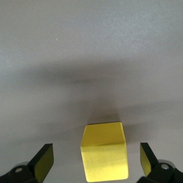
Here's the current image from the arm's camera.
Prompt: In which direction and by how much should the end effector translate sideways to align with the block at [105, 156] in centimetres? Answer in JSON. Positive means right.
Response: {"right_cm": 0.9}

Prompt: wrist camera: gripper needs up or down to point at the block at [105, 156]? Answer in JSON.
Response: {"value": "down"}

